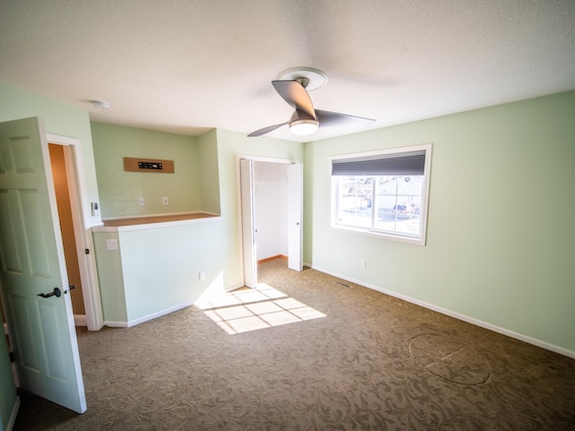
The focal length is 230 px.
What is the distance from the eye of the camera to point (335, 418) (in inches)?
63.0

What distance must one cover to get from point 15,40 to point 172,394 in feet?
8.17

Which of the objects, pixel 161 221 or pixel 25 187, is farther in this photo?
pixel 161 221

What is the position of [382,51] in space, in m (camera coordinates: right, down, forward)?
(0.57, -0.99, 1.35)

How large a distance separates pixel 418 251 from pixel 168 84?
3.27m

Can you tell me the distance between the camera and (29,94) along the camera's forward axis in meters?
2.06

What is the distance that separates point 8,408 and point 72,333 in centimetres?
64

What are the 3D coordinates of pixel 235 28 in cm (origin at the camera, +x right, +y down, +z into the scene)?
(-26, -96, 119)

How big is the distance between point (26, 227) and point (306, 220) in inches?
140

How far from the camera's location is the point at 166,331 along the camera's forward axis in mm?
2669

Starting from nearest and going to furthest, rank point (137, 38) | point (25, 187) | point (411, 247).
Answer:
point (137, 38), point (25, 187), point (411, 247)

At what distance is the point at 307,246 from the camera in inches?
180

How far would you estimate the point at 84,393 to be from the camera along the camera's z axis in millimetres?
1818

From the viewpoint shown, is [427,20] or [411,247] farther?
[411,247]

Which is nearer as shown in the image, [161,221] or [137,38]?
[137,38]

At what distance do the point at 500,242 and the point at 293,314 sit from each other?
2461 mm

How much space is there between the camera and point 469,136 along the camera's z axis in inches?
95.8

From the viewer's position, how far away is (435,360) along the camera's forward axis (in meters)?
2.06

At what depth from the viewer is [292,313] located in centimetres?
296

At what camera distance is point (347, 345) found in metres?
2.33

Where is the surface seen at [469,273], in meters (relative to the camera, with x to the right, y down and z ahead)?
(2.11, 0.67, 2.55)

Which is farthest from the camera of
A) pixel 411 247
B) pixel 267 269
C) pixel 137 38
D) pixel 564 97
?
pixel 267 269

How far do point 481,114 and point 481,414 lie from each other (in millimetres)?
2676
